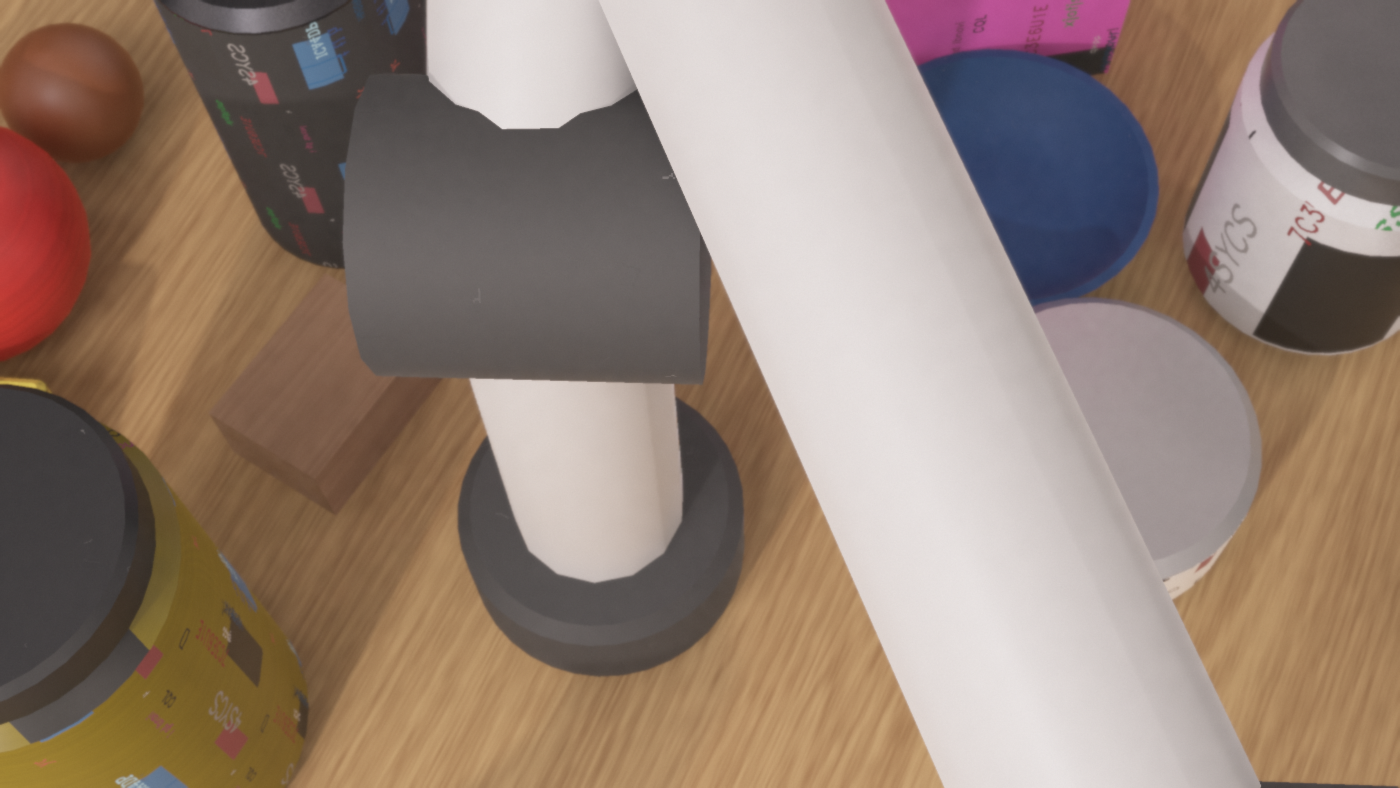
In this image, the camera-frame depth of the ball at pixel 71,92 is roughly 510 mm.
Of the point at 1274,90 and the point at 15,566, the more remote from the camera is the point at 1274,90.
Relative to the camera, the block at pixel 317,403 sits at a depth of 474 mm.
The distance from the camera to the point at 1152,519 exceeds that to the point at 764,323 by 172 mm.
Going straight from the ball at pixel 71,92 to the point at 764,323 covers 319 mm.
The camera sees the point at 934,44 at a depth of 519 mm.
